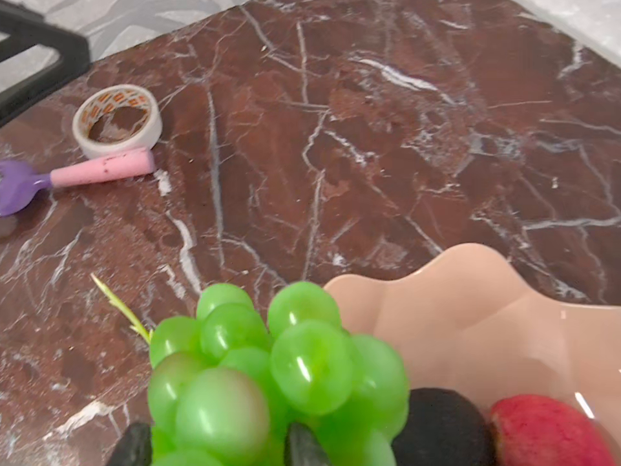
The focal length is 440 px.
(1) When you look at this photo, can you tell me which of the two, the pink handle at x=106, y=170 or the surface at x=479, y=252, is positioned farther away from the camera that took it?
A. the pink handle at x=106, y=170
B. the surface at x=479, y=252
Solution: A. the pink handle at x=106, y=170
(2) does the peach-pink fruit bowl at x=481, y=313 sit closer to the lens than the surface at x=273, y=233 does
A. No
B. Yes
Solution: B. Yes
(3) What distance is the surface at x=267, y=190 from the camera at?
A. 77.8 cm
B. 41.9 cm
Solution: B. 41.9 cm
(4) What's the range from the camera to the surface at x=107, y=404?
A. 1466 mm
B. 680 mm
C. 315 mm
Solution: C. 315 mm
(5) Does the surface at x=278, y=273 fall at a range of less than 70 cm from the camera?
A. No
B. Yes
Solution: B. Yes
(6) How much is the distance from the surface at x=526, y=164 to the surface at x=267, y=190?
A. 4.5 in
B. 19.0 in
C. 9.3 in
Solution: C. 9.3 in
